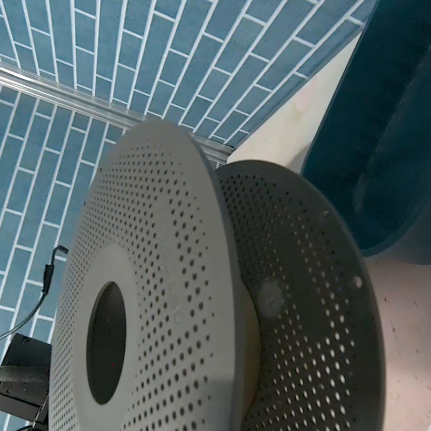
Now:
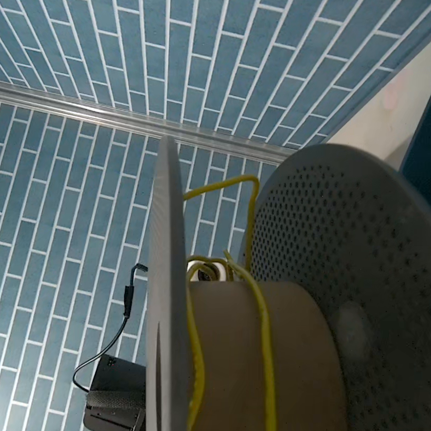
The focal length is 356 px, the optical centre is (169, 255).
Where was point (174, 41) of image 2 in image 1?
[105, 12]
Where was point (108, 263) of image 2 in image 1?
[24, 241]
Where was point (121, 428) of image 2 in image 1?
[30, 406]
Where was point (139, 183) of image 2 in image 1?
[62, 160]
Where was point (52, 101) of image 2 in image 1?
out of view
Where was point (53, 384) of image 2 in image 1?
out of view
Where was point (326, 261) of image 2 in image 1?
moved
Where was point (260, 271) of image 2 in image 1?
moved
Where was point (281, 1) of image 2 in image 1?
out of view
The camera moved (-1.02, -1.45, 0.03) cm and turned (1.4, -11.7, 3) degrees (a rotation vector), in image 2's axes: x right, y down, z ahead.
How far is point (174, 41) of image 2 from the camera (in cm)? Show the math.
Same point in image 1: (105, 12)
Lens distortion: small, but non-square pixels can throw off triangulation
Depth by eye ≈ 58.9 cm
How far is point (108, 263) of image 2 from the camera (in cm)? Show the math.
Same point in image 1: (24, 241)
Lens distortion: small
With the camera's turn undone = (24, 241) rotated by (-1.4, 11.7, -3) degrees = (103, 256)
Disparity in y = 256 - 263 = -7 px, too small to triangulate
Depth by eye ≈ 82.5 cm
